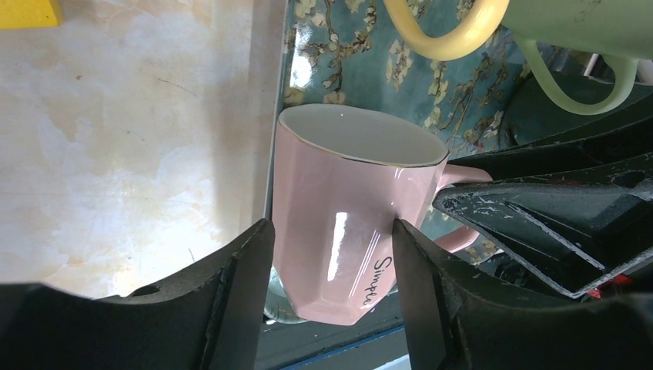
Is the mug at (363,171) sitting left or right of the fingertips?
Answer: Right, I think.
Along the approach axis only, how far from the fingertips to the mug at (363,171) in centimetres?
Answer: About 0.8cm, forward only.
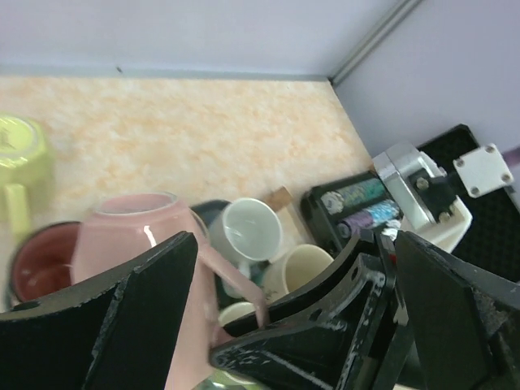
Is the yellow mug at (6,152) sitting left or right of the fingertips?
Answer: Left, I think.
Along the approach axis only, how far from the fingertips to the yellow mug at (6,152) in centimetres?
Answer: About 15.6cm, forward only.
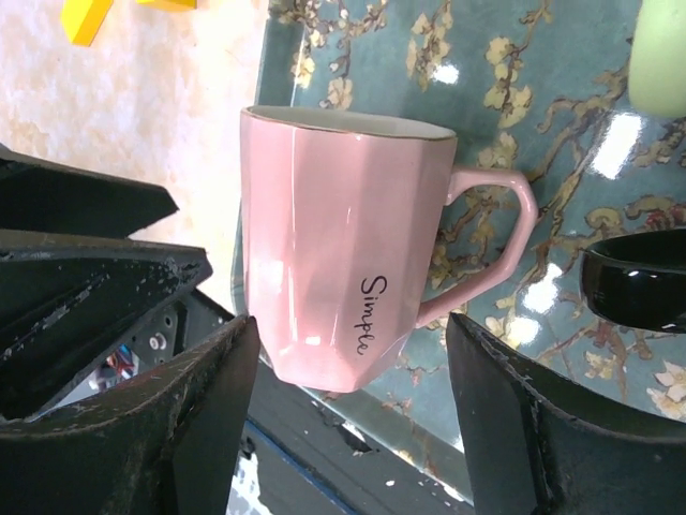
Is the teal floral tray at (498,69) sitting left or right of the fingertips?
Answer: Right, I think.
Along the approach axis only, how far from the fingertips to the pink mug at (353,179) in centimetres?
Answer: About 3.6cm, forward only.
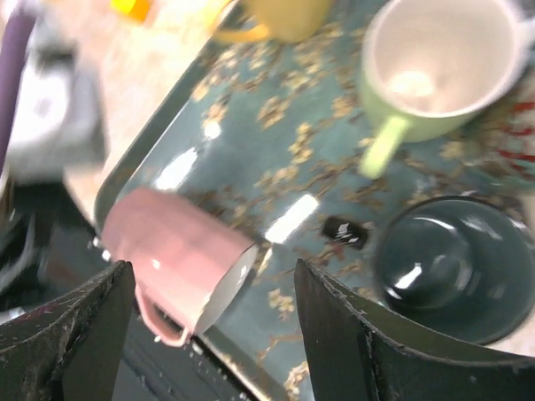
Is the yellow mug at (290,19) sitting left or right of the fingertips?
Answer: Right, I think.
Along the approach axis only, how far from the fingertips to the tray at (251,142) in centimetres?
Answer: About 19.3cm, forward only.
